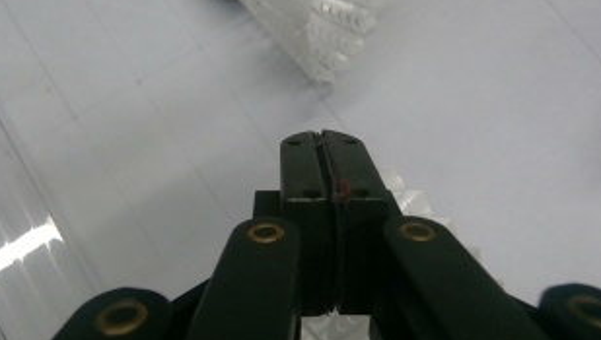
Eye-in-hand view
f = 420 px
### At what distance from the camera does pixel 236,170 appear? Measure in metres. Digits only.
0.17

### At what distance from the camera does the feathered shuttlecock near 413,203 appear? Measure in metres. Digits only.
0.17

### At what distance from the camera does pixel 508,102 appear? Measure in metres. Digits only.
0.19

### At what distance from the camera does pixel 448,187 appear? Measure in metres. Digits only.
0.18

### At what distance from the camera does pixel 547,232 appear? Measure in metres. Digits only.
0.18

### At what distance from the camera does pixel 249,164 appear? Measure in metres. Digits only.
0.17

